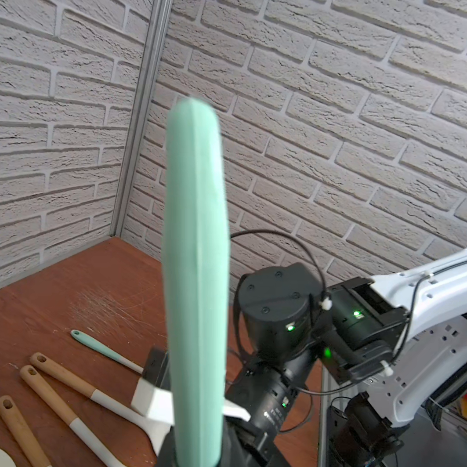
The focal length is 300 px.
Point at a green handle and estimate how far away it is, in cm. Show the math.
Location: (201, 323)
Endpoints: (165, 311), (227, 312)
Size in the image = sqrt((227 - 165)^2 + (312 - 311)^2) = 62 px
Physical size ≈ 1.1 cm
Depth = focal length * physical size / size in the image = 300 * 1.1 / 62 = 5.3 cm
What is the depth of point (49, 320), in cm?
59.5
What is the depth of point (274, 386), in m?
0.270
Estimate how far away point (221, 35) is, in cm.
66.2
